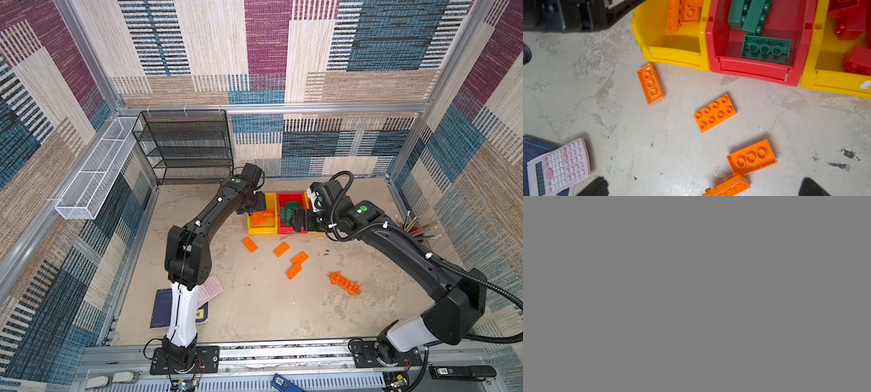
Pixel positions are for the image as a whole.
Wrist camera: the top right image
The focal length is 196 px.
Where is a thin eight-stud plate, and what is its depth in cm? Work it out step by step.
Position in the image: (714, 113)
Edge pixels: (697, 123), (732, 103)
Size in pixels = √((732 - 697)² + (123 - 103)²) = 40 px
Actual size ≈ 6.3 cm
Distance from the camera = focal length · actual size / size in pixels = 196 · 6.3 / 40 = 30.9 cm
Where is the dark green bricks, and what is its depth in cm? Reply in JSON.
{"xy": [753, 7], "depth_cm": 27.6}
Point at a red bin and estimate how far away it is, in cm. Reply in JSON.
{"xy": [753, 73], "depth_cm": 26.7}
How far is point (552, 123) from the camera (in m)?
0.439
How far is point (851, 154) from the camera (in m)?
0.249
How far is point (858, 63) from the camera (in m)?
0.227
